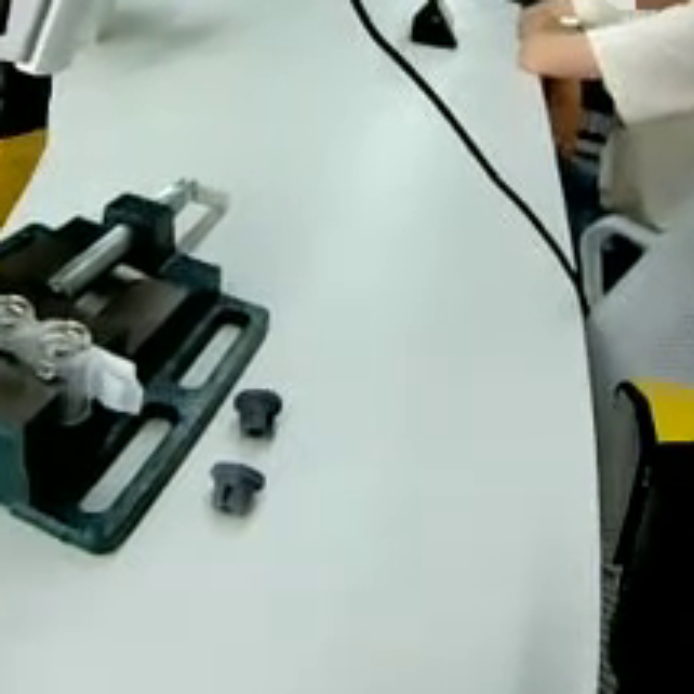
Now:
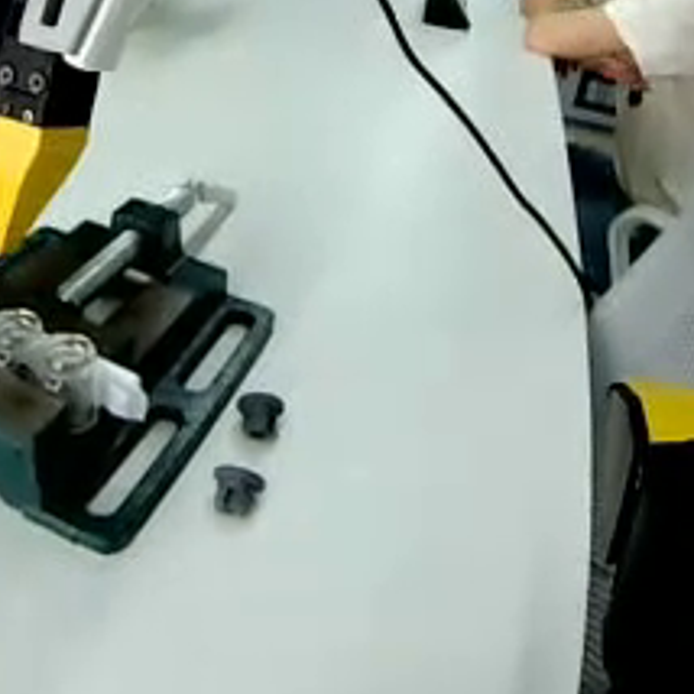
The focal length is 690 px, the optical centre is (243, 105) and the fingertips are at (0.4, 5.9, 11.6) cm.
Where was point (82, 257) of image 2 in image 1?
[73, 251]
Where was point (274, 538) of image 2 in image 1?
[273, 536]
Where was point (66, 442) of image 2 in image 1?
[57, 435]
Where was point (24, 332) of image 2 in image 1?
[14, 318]
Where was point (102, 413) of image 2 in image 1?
[95, 405]
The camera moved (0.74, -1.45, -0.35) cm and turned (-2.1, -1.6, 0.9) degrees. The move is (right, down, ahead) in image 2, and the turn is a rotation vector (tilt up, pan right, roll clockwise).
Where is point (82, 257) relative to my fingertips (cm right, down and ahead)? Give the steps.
In image 1: (73, 251)
Lens distortion: small
With the camera's turn undone = (73, 251) rotated by (2.1, 1.6, -0.9) degrees = (97, 226)
Disparity in y = 226 − 257 = -31 px
Pixels from centre = 226 − 105 = 121 px
Depth = (focal length × move down − pixels from centre × move ahead) / disparity = (690 × (-1.45) − 121 × (-0.35)) / (-31) = (-1000.5 − (-42.35)) / (-31) = -958.15 / (-31) = 30.9 cm
Right of the camera ≈ -7.5 cm
Down from the camera ≈ 7.1 cm
From the fingertips = (right, down, depth) − fingertips = (-7.5, 7.1, 30.9) − (0.4, 5.9, 11.6) = (-7.9, 1.2, 19.3) cm
Would closing now pinch that exact spot? no
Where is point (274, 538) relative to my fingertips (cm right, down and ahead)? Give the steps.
In image 1: (273, 536)
Lens distortion: too large to triangulate
Estimated depth ≈ 20.8 cm
Right of the camera ≈ 1.1 cm
Down from the camera ≈ 15.3 cm
From the fingertips = (right, down, depth) − fingertips = (1.1, 15.3, 20.8) − (0.4, 5.9, 11.6) = (0.7, 9.4, 9.2) cm
Would closing now pinch that exact spot? no
